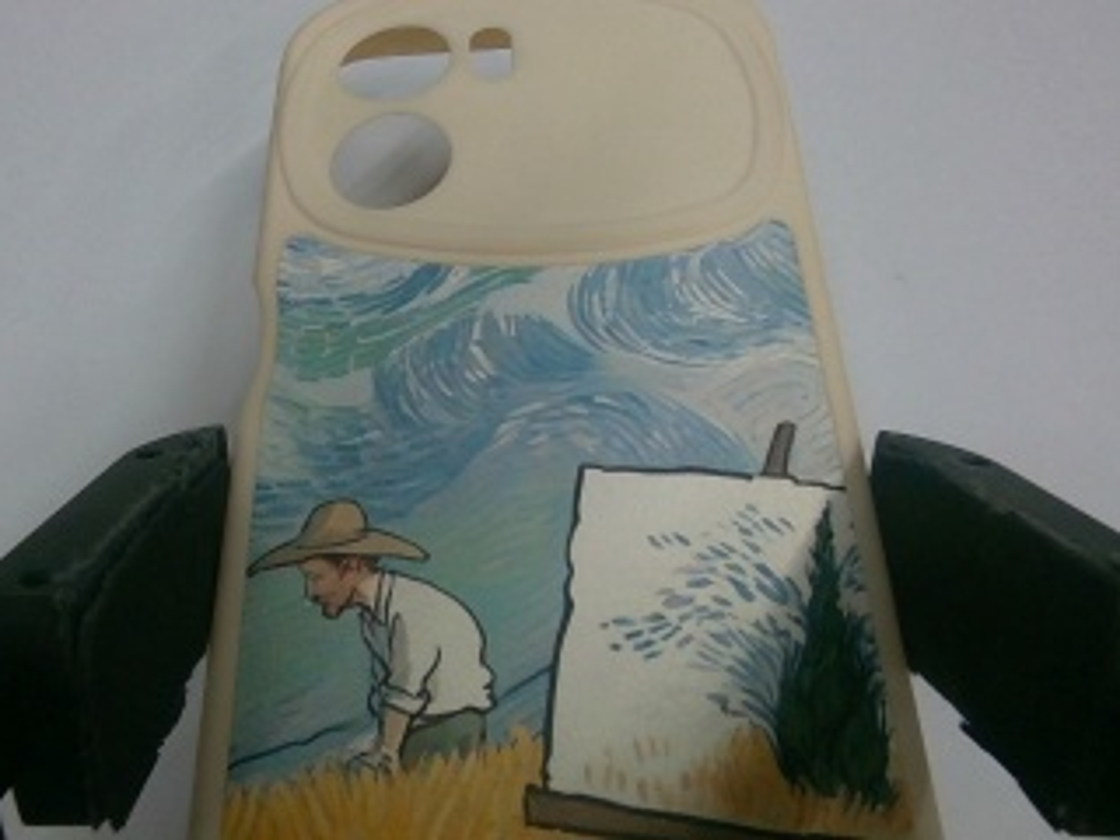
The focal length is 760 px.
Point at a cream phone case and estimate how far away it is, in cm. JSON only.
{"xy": [558, 621], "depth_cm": 7.6}
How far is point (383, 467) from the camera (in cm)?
8.3
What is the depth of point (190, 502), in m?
0.08
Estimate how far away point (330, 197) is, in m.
0.10
